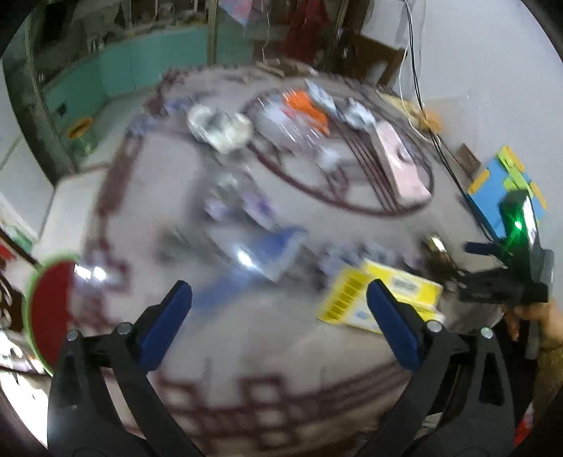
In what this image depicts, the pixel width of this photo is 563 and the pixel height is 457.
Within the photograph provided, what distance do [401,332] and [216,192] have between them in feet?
0.837

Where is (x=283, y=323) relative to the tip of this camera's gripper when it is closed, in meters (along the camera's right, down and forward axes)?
(0.004, 0.067, 0.066)

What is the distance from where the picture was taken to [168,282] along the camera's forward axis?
0.652 feet

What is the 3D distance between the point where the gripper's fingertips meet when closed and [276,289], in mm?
93

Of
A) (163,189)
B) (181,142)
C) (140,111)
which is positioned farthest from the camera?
(140,111)

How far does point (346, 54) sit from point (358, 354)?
4.058 ft

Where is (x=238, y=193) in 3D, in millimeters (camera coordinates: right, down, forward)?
(-54, -35, 276)

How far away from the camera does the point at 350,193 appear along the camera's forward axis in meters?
0.308

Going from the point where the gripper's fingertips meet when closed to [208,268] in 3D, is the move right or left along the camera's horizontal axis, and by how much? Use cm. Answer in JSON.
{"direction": "left", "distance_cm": 7.5}

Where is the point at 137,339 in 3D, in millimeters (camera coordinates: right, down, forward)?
(-56, 47, 61)

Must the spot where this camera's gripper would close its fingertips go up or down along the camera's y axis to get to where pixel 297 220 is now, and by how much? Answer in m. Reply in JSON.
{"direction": "up", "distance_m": 0.035}

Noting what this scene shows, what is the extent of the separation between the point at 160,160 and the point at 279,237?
0.223 m

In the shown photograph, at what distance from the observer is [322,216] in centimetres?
27.6

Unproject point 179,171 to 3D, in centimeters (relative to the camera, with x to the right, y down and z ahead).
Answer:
(-14.5, -7.2, 28.4)

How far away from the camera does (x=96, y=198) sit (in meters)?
0.235

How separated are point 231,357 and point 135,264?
14.4 cm

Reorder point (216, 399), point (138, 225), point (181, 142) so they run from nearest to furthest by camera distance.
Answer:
point (216, 399), point (138, 225), point (181, 142)

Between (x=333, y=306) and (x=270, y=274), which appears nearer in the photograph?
(x=333, y=306)

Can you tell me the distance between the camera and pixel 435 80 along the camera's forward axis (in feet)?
1.668

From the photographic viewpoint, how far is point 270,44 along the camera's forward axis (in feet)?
2.836

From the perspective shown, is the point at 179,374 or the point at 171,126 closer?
the point at 179,374

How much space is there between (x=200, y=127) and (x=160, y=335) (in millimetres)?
314

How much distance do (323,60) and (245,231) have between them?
4.195ft

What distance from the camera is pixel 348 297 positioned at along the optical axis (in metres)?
0.178

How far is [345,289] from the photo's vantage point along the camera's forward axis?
177 millimetres

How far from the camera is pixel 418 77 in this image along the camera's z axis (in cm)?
57.2

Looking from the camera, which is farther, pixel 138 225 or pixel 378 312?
pixel 138 225
